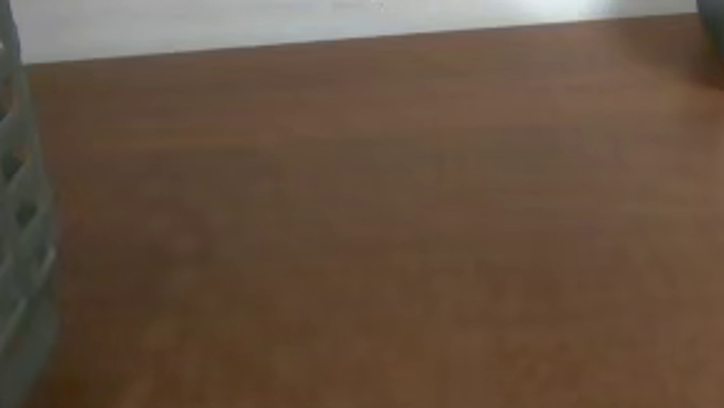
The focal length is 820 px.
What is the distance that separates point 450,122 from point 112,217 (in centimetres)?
20.0

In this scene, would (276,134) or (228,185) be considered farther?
(276,134)

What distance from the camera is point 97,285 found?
40.1 centimetres

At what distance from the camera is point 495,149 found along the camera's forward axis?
0.464m

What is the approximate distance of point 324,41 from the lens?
614 mm

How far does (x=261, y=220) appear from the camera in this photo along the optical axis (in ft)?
1.418

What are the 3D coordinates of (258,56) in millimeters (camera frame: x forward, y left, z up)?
(604, 75, 109)

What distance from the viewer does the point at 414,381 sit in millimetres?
328

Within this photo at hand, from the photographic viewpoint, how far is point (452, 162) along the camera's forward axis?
17.95 inches

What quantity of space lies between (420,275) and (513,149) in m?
0.118

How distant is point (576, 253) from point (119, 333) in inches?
8.23

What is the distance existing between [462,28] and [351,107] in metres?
0.140

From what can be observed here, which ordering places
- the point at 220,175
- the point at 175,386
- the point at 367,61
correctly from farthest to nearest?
the point at 367,61 → the point at 220,175 → the point at 175,386

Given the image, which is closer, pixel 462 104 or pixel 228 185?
pixel 228 185

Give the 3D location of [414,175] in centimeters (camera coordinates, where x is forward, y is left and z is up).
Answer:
(45.0, -3.0, 1.6)

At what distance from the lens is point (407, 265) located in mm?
388

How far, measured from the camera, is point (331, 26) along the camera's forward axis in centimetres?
61.8

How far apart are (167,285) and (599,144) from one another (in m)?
0.243

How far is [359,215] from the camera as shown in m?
0.425

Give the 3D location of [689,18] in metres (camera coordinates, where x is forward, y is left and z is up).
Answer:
(0.583, -0.243, 0.137)

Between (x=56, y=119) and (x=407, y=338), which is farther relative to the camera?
(x=56, y=119)

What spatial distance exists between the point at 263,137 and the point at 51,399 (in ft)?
0.686

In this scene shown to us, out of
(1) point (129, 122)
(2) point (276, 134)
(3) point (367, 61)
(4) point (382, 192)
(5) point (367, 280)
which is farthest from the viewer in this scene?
(3) point (367, 61)
